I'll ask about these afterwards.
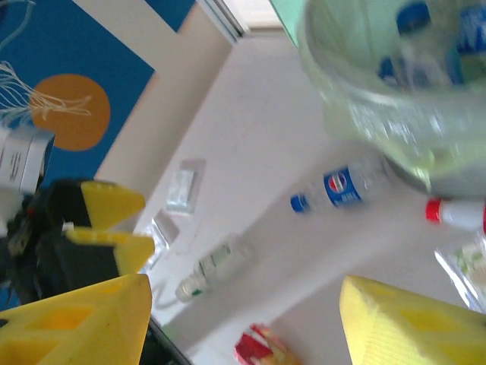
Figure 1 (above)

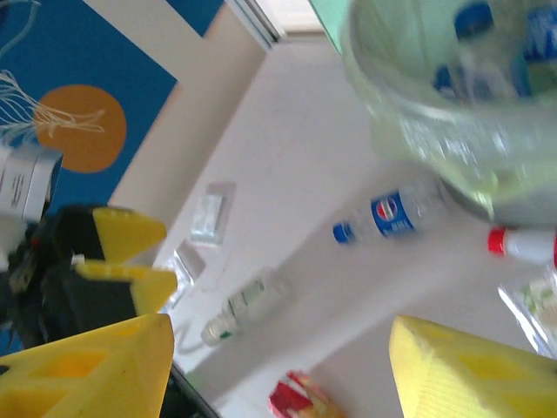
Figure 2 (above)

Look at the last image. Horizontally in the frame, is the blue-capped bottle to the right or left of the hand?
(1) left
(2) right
(2)

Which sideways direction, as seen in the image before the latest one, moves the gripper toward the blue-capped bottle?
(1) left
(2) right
(2)

